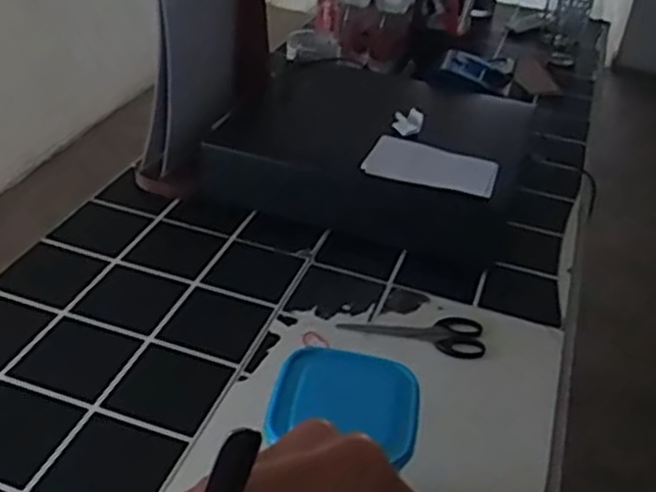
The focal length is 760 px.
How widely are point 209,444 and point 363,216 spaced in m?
0.364

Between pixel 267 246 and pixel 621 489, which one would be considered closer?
pixel 267 246

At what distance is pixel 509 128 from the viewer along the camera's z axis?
1.082 meters

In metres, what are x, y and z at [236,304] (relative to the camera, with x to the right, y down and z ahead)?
(-0.098, 0.063, 0.818)

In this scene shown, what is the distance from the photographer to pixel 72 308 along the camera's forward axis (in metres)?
0.783

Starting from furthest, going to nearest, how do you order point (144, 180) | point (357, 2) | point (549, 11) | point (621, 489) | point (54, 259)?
point (621, 489) > point (549, 11) > point (357, 2) > point (144, 180) > point (54, 259)

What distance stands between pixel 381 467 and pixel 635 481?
6.030ft

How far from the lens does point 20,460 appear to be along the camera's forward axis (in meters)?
0.634

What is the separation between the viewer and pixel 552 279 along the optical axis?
0.893m

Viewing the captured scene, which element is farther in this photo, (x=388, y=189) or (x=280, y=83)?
(x=280, y=83)

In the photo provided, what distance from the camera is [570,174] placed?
107.7 cm

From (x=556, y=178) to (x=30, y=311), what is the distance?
0.712 meters

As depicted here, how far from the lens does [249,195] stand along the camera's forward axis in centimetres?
94.7

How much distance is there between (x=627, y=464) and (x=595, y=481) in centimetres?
9.0

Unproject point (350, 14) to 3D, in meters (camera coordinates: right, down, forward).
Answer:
(0.038, -0.392, 1.281)

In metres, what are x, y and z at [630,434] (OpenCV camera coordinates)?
(0.741, 0.463, 1.852)

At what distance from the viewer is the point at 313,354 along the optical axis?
0.539 metres

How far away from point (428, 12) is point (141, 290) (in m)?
0.733

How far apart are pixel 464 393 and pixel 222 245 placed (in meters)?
0.336

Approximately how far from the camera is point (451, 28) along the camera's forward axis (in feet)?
4.216

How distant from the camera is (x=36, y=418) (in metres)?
0.671

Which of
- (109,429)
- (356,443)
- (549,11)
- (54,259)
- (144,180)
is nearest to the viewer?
(356,443)

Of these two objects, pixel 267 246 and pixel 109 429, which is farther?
pixel 267 246
